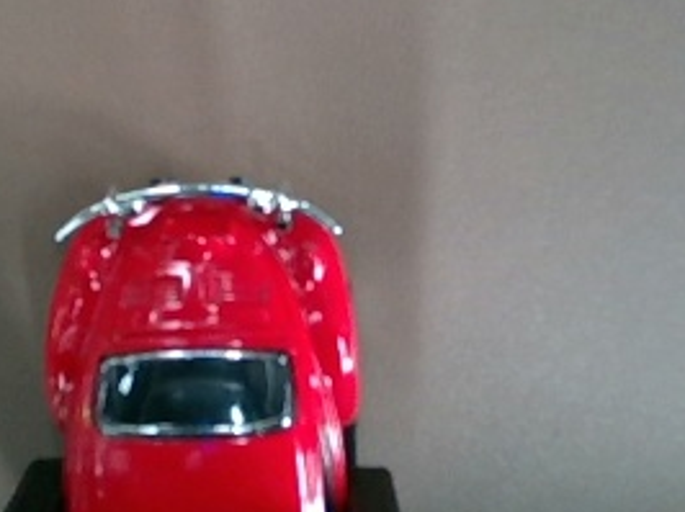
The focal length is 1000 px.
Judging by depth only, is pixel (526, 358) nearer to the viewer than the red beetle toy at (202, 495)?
No.
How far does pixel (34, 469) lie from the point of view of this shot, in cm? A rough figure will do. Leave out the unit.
16
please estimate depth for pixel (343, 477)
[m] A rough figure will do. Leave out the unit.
0.14
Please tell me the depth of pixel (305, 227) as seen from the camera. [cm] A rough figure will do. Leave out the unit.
14
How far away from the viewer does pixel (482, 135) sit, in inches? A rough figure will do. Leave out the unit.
6
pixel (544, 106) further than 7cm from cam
Yes.
